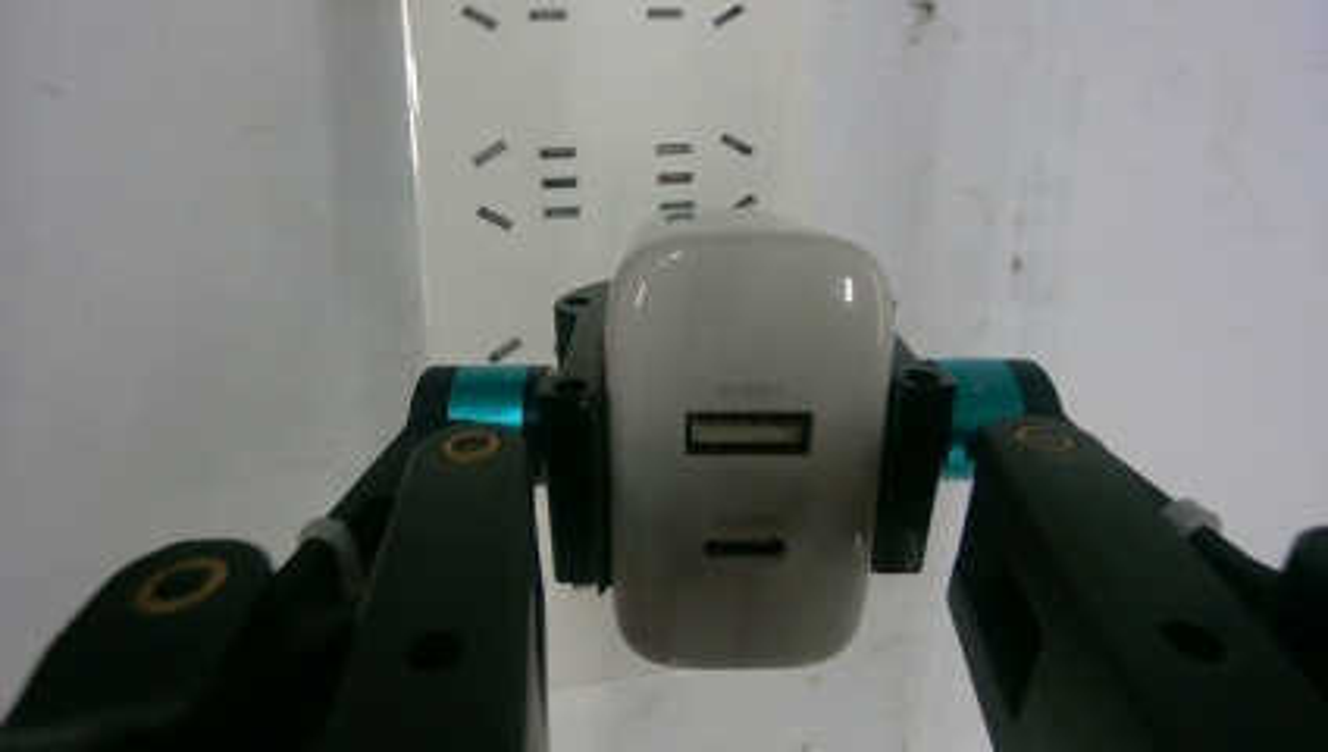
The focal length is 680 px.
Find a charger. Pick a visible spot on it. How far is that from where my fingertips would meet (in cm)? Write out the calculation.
Where the fingertips would meet: pixel (716, 415), depth ≈ 11.2 cm
Charger: pixel (750, 455), depth ≈ 7.7 cm
Forward = object depth - fingertip depth = 7.7 - 11.2 = -3.5 cm
Right of the fingertips ≈ 0.1 cm
Down from the fingertips ≈ 0.3 cm
Distance = √(forward² + right² + down²) = √((-3.5)² + 0.1² + 0.3²) = 3.5 cm
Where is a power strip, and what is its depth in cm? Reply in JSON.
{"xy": [612, 95], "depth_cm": 14.7}
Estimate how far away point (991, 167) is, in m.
0.19
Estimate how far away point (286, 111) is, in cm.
16.6
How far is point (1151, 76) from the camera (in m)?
0.20
